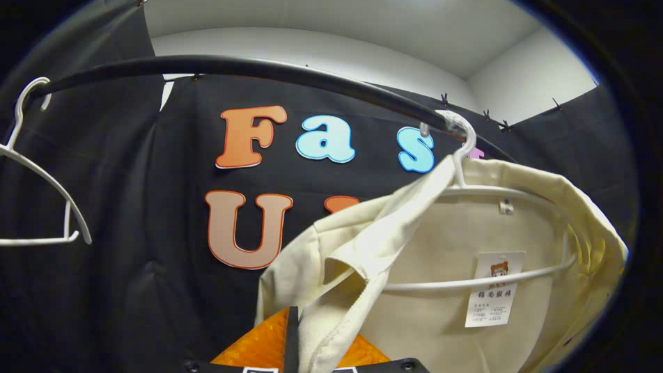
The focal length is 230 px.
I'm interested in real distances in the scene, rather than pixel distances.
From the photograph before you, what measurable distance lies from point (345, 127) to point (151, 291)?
1.04 m

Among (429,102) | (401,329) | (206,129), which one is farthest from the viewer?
(429,102)

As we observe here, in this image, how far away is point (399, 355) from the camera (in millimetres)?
129

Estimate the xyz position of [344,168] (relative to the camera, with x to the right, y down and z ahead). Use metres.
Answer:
(0.049, -0.078, 0.828)

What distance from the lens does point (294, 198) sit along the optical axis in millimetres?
753

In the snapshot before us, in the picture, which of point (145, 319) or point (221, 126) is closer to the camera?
point (145, 319)

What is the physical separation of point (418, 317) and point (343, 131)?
0.82 metres

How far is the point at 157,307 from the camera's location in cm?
50.3

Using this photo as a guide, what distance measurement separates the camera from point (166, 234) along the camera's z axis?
0.64 m

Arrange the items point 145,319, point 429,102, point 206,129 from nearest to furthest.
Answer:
1. point 145,319
2. point 206,129
3. point 429,102

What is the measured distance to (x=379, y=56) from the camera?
4.594 feet

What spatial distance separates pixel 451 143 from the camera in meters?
0.94

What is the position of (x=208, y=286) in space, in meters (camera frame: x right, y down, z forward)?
(-0.436, 0.407, 0.637)

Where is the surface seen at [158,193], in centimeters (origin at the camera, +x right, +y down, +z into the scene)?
(-65.2, 1.6, 66.0)

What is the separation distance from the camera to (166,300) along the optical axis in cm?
55.2

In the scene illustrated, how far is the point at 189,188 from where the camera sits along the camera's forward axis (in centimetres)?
73.6

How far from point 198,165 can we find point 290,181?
0.37m

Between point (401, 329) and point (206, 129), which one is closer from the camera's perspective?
point (401, 329)

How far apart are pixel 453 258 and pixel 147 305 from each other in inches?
34.76

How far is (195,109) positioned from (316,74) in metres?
0.93

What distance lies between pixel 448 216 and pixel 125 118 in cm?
91.2

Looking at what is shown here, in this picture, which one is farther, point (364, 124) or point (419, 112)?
point (364, 124)

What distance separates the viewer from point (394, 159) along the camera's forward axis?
0.88 m
